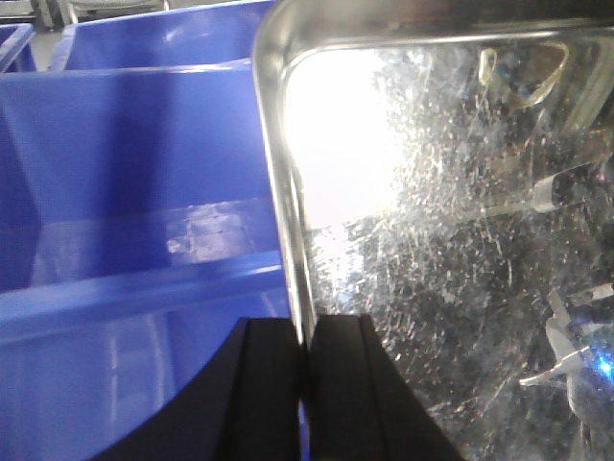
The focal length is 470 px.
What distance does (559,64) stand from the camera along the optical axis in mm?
199

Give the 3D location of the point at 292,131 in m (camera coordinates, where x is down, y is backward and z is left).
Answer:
(-0.029, -0.174, 0.002)

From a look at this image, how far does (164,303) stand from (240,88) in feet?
1.14

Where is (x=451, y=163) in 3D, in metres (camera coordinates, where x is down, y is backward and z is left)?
(-0.017, -0.180, -0.059)

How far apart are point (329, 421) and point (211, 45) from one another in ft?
2.68

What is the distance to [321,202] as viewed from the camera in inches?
6.72

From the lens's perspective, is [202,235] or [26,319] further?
[202,235]

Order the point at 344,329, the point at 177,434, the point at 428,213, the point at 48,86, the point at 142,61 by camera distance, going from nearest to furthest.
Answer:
the point at 177,434
the point at 344,329
the point at 428,213
the point at 48,86
the point at 142,61

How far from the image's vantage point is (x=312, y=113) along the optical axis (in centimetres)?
17.3

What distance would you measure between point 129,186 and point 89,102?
0.10m

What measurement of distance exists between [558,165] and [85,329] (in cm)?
23.2

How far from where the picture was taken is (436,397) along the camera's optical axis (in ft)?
0.57

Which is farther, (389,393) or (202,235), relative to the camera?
(202,235)

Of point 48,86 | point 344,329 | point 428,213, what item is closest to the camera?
point 344,329

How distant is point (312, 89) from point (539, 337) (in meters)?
0.13

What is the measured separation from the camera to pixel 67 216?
54.6 centimetres

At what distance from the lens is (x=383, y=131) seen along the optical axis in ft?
0.58

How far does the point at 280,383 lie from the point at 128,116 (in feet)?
1.57

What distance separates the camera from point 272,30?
16.3cm

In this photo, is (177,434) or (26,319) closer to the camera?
(177,434)

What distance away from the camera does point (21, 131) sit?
49.5cm

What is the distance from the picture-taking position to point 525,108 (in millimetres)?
189

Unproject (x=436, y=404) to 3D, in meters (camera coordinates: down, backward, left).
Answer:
(0.072, -0.175, -0.051)
